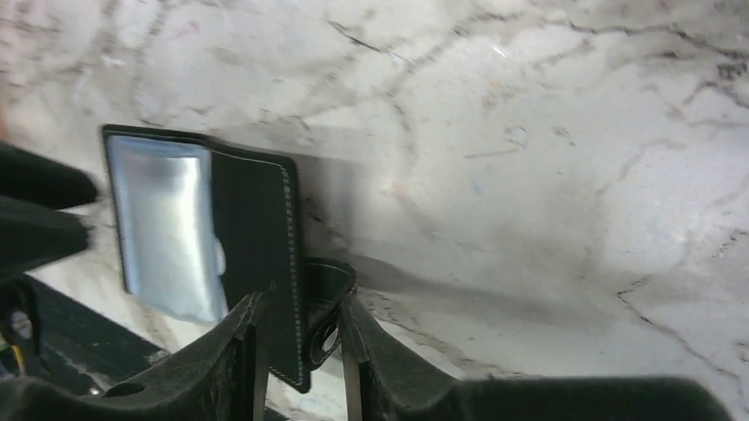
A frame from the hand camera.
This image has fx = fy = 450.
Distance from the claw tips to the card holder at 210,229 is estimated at 3.2 in.
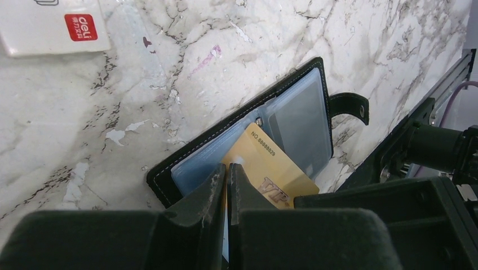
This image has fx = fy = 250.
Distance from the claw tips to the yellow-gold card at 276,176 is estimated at 1.7 in.
